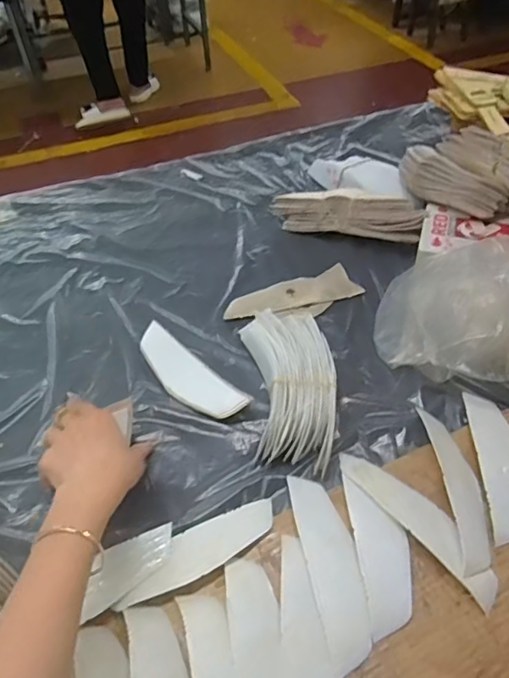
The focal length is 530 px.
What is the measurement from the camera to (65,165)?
236.8 cm

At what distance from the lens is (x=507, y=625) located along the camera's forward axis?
0.414m

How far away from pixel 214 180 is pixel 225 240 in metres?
0.166

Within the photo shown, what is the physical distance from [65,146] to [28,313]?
2.014 meters

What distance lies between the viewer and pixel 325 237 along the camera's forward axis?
0.756 m

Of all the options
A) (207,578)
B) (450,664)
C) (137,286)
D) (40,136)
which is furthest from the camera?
(40,136)

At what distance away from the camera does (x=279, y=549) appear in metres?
0.462

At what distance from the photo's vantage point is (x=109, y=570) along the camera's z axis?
45.1cm

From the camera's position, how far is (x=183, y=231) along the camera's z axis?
783mm

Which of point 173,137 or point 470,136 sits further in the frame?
point 173,137

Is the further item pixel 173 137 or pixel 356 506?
pixel 173 137

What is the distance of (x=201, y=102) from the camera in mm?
2625

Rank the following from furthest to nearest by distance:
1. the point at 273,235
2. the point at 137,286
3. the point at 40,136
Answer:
the point at 40,136 → the point at 273,235 → the point at 137,286

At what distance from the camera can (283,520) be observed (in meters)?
0.478

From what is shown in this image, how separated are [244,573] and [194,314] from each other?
1.048 feet

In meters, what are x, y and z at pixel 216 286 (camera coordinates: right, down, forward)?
(-0.049, -0.069, 0.695)

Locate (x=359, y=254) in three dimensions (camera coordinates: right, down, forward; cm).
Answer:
(14.4, -11.6, 72.7)

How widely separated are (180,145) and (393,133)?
184.0 centimetres

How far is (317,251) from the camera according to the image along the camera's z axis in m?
0.743

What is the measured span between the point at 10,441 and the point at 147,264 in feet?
0.959

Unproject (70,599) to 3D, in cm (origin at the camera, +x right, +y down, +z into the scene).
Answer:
(-11.5, 16.3, 33.8)

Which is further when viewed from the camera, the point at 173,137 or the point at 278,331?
the point at 173,137

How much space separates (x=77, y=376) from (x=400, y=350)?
1.192 ft
